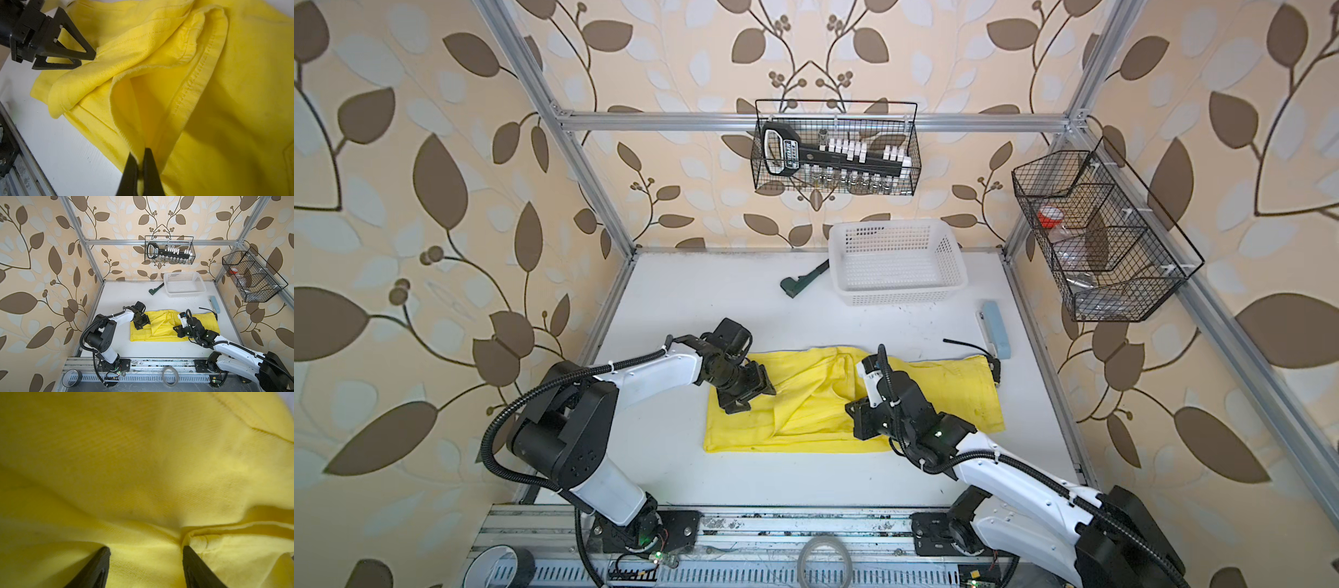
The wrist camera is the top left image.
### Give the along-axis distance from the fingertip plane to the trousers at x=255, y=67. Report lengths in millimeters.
The axial distance from the jaws to the trousers at x=255, y=67 is 64 millimeters.

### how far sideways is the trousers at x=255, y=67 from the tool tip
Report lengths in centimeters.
Centering the tool tip on the trousers at x=255, y=67 calls for a sideways translation of 12.0 centimeters right.

